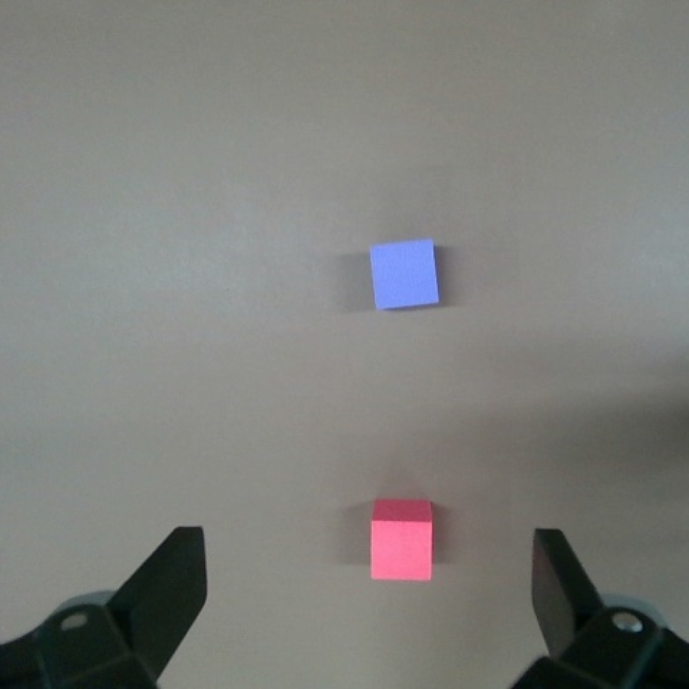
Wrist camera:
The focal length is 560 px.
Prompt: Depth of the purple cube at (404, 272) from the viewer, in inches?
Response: Around 20.6 in.

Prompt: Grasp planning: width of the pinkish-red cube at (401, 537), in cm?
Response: About 6.2 cm across.

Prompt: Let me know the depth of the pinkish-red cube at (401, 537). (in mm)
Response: About 555 mm from the camera.

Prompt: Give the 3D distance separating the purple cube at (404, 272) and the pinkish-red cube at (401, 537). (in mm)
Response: My estimate is 263 mm.

